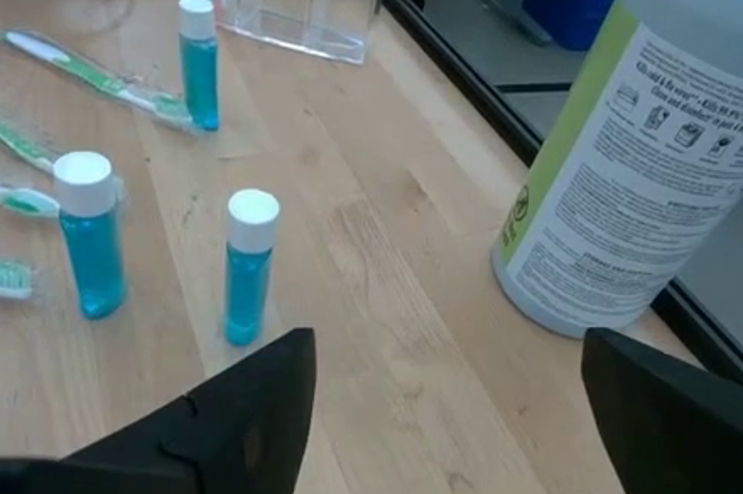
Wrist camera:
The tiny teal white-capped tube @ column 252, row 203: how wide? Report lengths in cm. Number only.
2.0

